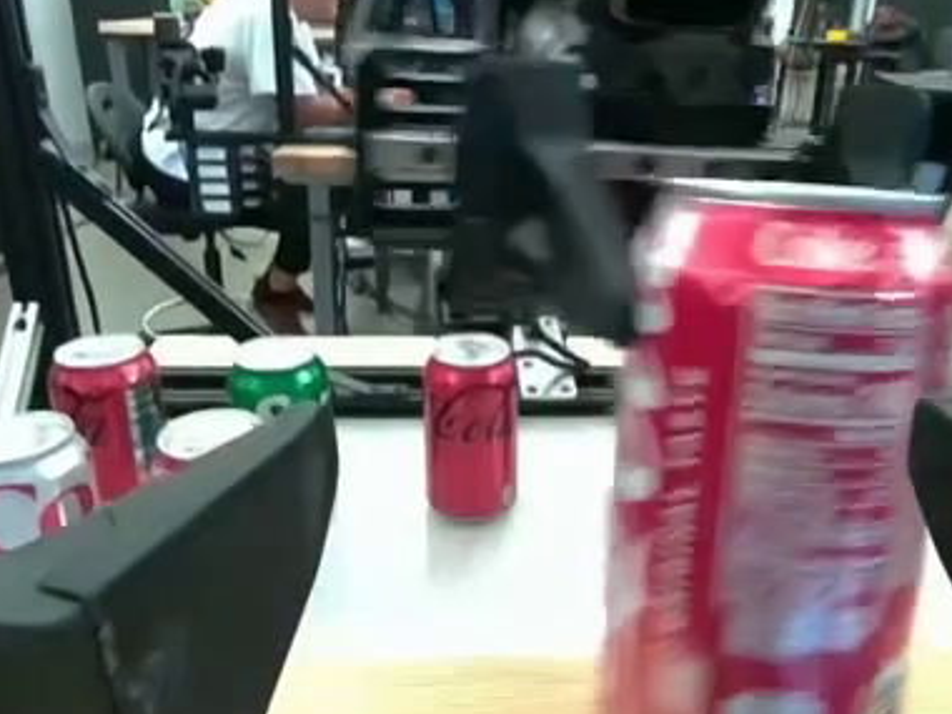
Laying a cloth over one half of the frame, left or right, which half leaves the red cola can @ 772,311 covered? -> Right
To approach the red cola can @ 772,311 from the side facing the silver can @ 28,499, do I come in from the right or left, in the camera view? -> Left
Horizontally in the camera view, the space between the silver can @ 28,499 and the red Coca-Cola can @ 472,392 lies on which side of the silver can @ 28,499, right or left? -> Right
Rejecting the object shown higher in the frame, which of the silver can @ 28,499 or the red cola can @ 772,311 would be chosen? -> The silver can
On which side of the red Coca-Cola can @ 472,392, right or left as the camera sees it, should a brace go so it doesn't tip when the gripper pulls it sideways? -> Right
